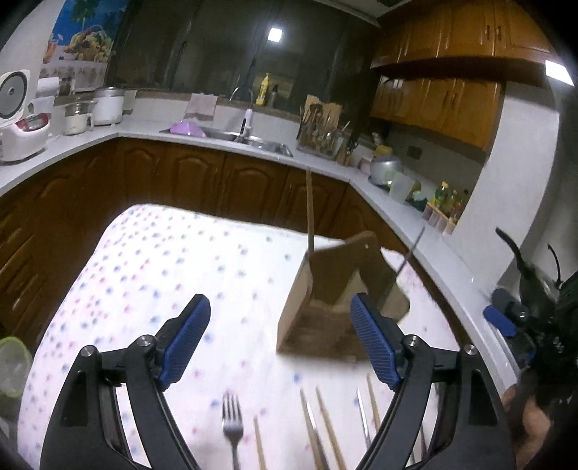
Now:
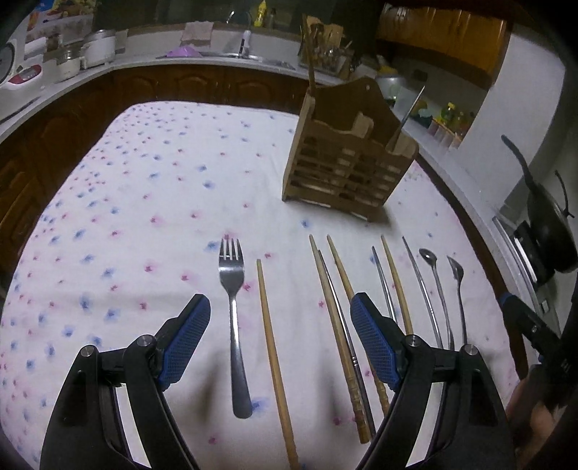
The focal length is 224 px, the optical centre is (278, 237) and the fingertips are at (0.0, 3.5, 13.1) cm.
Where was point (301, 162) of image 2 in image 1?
[296, 330]
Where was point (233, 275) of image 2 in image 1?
[234, 430]
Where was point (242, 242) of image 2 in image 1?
[241, 401]
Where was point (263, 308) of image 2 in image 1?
[259, 455]
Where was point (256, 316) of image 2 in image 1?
[253, 460]
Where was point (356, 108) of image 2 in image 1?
[352, 265]
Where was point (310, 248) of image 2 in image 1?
[300, 402]
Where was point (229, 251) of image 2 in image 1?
[230, 413]
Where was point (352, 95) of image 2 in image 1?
[349, 253]
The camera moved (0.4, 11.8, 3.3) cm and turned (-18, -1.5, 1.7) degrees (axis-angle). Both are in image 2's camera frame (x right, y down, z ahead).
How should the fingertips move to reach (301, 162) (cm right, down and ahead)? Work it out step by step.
In image 1: (296, 330)
Lens distortion: too large to triangulate
Depth by eye: about 25.2 cm
Right of the camera: about 2.8 cm
Down from the camera: about -8.8 cm
Offset = (right, down, depth) - fingertips = (2.8, -8.8, 25.2) - (0.0, 3.5, 13.1) = (2.8, -12.3, 12.1) cm
Between the fingers? no
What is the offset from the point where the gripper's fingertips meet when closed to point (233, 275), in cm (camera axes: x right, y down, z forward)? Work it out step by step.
In image 1: (234, 430)
Lens distortion: too large to triangulate
Depth by eye: about 20.6 cm
Right of the camera = (x - centre x) * depth / focal length = (233 - 278) * 20.6 / 224 = -4.1 cm
Down from the camera = (y - centre y) * depth / focal length = (275 - 237) * 20.6 / 224 = 3.5 cm
Offset = (right, down, depth) - fingertips = (-4.1, 3.5, 20.6) - (0.0, 3.5, 13.1) = (-4.1, 0.0, 7.5) cm
Between the fingers? no
